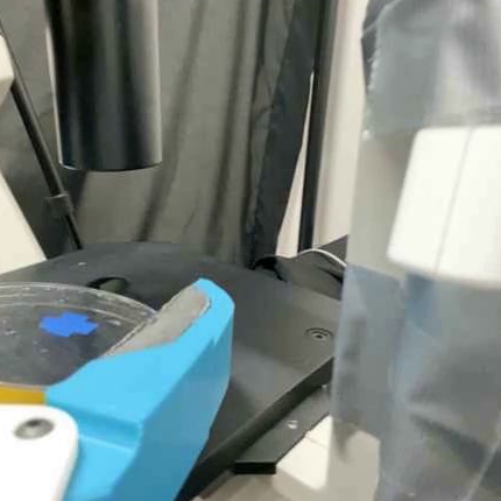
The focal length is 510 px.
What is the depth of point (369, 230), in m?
0.130
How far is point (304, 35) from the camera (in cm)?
89.7
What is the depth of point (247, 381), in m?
0.205
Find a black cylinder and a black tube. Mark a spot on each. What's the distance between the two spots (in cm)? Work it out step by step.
Black cylinder: at (101, 21), depth: about 19.0 cm
Black tube: at (324, 28), depth: about 86.4 cm
Difference in the image plane: about 37.0 cm
Depth difference = 86.4 - 19.0 = 67.4 cm
Distance = sqrt(difference in the image plane^2 + depth difference^2) = sqrt(37.0^2 + 67.4^2) = 76.9 cm
